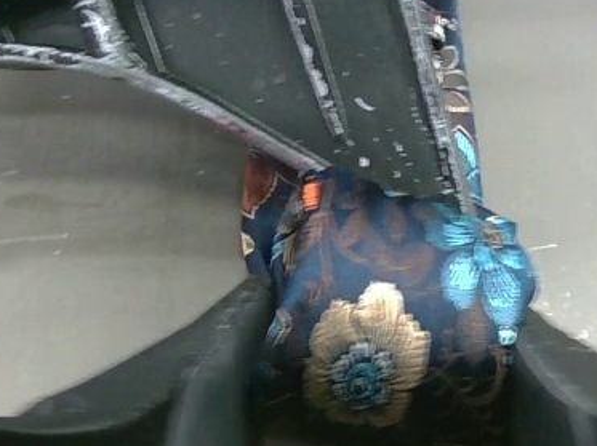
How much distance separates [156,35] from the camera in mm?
129

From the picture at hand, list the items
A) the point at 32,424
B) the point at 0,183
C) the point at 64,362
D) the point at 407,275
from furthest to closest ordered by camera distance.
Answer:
1. the point at 0,183
2. the point at 64,362
3. the point at 407,275
4. the point at 32,424

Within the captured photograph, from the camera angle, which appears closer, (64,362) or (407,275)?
(407,275)

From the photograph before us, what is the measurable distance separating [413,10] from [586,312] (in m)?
0.08

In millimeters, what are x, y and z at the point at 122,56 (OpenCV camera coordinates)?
(-34, -32, 124)

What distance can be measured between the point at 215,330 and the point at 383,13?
0.07 meters

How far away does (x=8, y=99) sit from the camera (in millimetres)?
193

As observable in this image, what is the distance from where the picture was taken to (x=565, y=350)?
0.09 meters

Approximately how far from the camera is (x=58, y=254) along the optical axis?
16.4 cm

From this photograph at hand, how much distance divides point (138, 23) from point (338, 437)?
89mm

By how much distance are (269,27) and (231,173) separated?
0.176 feet

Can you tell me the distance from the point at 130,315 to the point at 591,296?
0.11 meters

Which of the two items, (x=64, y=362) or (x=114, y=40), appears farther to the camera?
(x=64, y=362)

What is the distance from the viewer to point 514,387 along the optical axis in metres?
0.10

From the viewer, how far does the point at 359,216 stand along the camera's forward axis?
115 millimetres

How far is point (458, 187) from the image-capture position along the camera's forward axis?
128 mm

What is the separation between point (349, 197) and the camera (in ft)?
0.39

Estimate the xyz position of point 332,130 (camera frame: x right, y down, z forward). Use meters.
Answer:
(0.007, -0.019, 0.130)

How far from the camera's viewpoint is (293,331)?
0.355ft

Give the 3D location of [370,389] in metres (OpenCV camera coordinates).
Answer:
(0.012, 0.028, 0.105)

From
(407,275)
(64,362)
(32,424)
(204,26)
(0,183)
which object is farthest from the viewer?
(0,183)

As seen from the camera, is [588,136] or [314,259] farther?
[588,136]

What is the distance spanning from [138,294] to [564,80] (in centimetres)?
13.5
